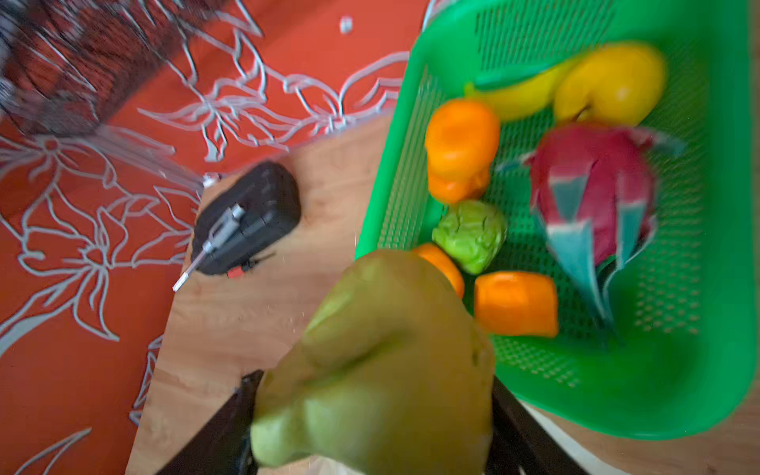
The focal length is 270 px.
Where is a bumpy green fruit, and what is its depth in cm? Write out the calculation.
Pixel: (470, 234)
Opposite edges: (453, 259), (490, 203)
Span in the image = √((490 - 453)² + (259 - 203)²) = 67 px
Physical span ≈ 6.5 cm
Depth = focal length · physical span / span in the image = 270 · 6.5 / 67 = 26.2 cm
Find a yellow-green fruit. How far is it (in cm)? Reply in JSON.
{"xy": [382, 350], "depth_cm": 7.4}
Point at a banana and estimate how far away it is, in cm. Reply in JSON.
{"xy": [521, 94], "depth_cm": 31.1}
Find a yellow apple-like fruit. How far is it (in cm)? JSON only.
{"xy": [612, 86], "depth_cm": 22.8}
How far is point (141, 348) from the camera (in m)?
0.635
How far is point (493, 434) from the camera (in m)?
0.079
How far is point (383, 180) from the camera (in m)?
0.302
